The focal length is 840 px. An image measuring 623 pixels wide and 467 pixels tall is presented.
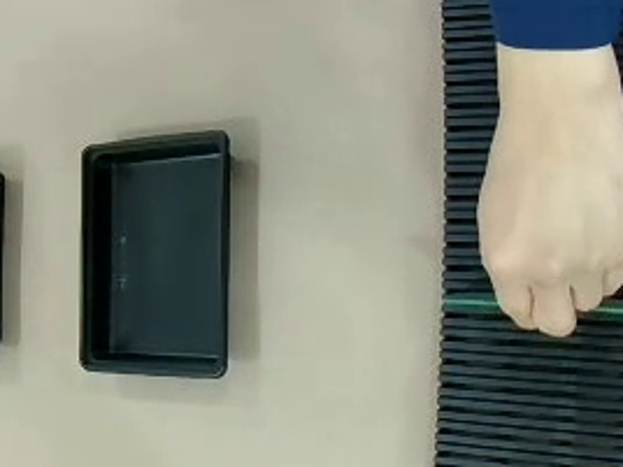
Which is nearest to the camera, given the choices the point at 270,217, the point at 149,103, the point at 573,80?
the point at 573,80

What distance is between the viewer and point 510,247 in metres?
0.448

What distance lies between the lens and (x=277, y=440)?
0.625 m

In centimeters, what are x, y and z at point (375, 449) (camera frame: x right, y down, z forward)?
(4.9, 15.7, 59.4)

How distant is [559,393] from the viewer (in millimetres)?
525

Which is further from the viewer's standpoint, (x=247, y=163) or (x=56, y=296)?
(x=56, y=296)

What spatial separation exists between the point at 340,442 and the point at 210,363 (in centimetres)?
11.6

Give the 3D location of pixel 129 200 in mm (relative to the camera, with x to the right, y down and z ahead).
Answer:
(-153, -29, 694)

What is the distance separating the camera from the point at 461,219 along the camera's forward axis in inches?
22.07

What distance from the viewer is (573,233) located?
0.435 metres

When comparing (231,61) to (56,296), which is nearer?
(231,61)

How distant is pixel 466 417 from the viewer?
1.798 feet

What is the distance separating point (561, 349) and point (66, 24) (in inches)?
20.32

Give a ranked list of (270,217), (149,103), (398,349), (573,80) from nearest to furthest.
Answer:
(573,80) < (398,349) < (270,217) < (149,103)

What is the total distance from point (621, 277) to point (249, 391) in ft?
1.000

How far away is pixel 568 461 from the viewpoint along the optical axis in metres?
0.517

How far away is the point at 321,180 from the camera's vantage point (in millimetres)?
626

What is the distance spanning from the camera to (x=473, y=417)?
545mm

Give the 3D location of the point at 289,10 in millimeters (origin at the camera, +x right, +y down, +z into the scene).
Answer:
(-14, -178, 646)

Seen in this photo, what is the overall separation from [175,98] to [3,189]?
0.192 m

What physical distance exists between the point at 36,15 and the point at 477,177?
0.454m

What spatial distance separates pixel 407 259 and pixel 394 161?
7.2cm

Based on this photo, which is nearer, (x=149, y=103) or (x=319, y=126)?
(x=319, y=126)
